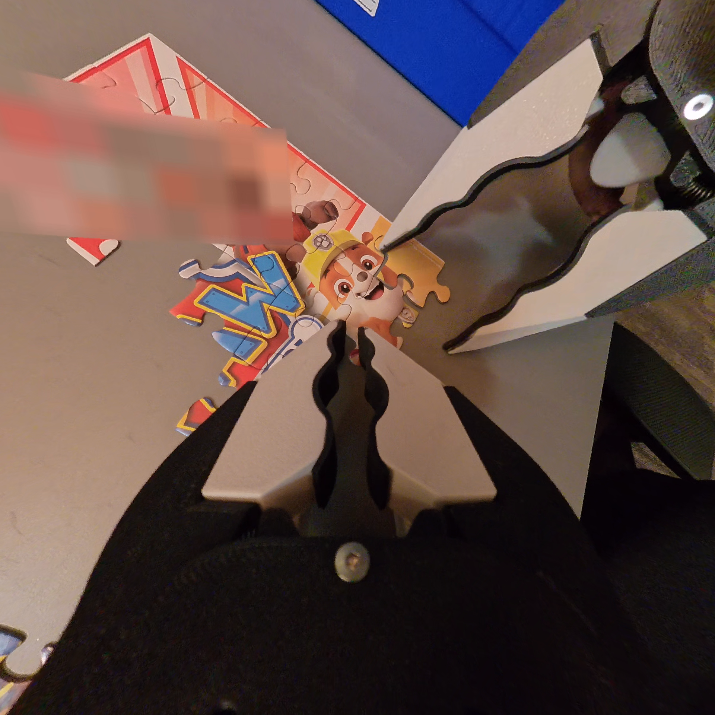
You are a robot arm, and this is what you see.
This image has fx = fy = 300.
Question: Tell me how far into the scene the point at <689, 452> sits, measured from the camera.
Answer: About 315 millimeters.

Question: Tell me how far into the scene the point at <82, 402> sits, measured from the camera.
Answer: About 114 millimeters.

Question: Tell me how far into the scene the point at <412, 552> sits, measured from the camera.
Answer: About 52 millimeters.

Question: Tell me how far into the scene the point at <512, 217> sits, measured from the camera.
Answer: About 220 millimeters.

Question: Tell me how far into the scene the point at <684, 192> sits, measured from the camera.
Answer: About 102 millimeters.

